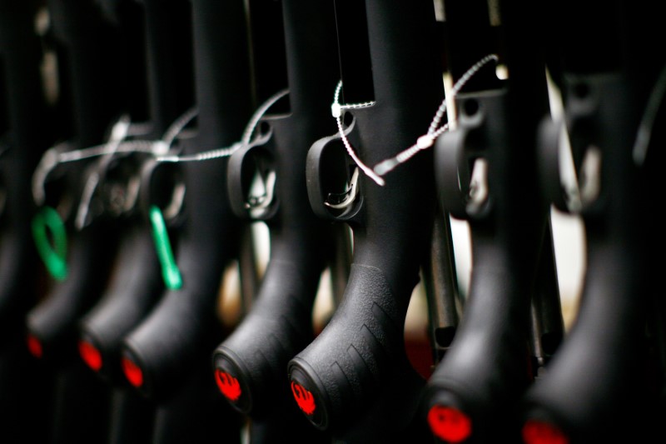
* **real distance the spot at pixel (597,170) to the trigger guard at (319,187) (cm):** 19.6
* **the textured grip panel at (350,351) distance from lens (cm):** 76.6
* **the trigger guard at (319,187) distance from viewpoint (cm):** 76.7
